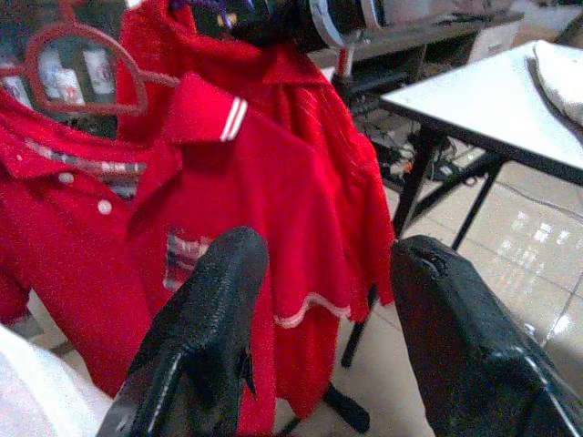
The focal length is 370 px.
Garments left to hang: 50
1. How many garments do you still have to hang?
50 garments
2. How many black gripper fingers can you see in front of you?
I can see two black gripper fingers.
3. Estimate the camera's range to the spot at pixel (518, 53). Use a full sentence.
Along the camera's viewing axis, the spot at pixel (518, 53) is 75.2 centimeters out.
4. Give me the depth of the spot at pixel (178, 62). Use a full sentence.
The distance from the camera to the spot at pixel (178, 62) is 36.5 centimeters.
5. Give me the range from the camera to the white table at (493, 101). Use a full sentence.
The white table at (493, 101) is at a depth of 56.5 centimeters.
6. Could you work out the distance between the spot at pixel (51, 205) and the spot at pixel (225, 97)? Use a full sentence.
The vector from the spot at pixel (51, 205) to the spot at pixel (225, 97) has a length of 18.1 centimeters.
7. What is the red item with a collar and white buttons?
It is a red collared shirt.
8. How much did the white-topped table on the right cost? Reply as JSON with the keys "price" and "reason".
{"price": null, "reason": "I can't tell what the table cost from a photo."}
